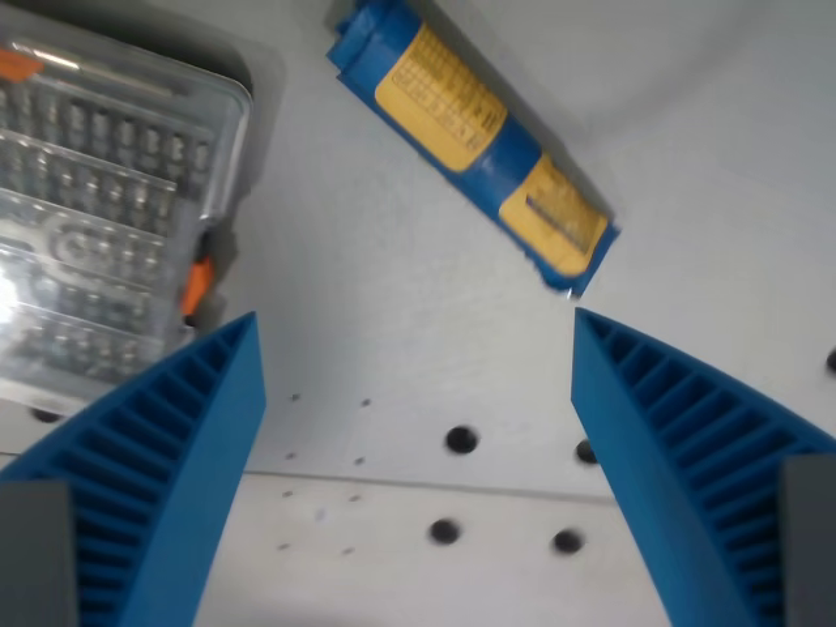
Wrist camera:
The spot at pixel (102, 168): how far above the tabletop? 2.2 centimeters
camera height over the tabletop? 35.1 centimeters
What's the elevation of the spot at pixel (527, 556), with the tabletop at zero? 0.0 centimeters
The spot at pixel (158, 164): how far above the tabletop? 2.0 centimeters
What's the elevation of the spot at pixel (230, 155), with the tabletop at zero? 1.7 centimeters
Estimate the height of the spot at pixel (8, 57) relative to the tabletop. 2.3 centimeters
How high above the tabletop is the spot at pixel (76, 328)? 2.0 centimeters
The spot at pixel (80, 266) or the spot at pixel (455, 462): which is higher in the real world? the spot at pixel (80, 266)
